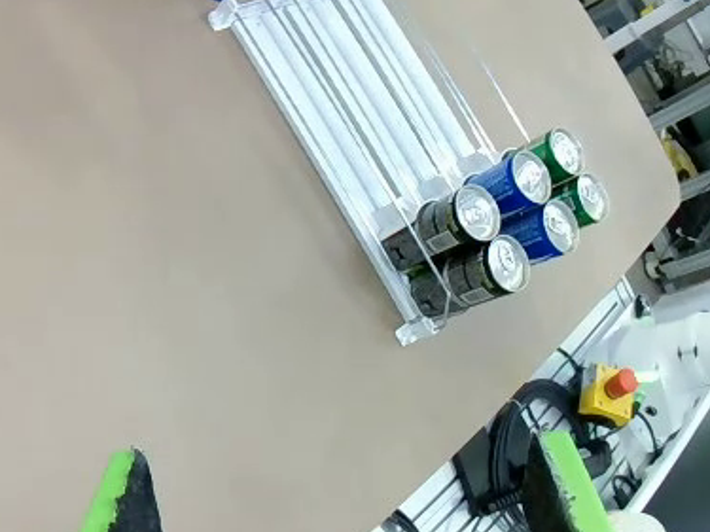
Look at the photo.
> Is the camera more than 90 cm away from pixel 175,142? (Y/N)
N
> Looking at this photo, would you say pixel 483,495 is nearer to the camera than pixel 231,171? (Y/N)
N
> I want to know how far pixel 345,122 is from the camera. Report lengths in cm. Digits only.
69.3
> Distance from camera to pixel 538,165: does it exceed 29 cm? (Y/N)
Y
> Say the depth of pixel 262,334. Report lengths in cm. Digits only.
58.7
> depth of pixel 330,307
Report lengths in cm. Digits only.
63.2
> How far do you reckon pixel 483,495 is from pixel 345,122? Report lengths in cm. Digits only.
50.3
